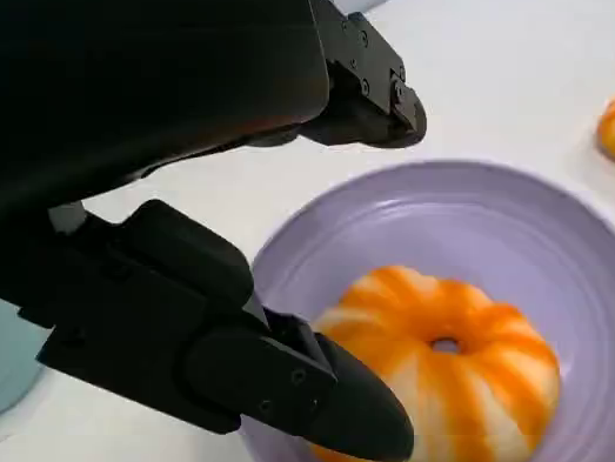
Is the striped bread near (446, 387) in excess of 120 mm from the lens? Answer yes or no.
yes
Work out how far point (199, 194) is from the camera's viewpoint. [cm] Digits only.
36.2
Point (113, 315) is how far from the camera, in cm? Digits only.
8.2
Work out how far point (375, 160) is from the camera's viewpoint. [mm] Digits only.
328
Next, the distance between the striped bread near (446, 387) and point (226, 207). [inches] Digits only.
8.6
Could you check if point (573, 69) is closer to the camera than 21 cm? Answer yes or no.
no
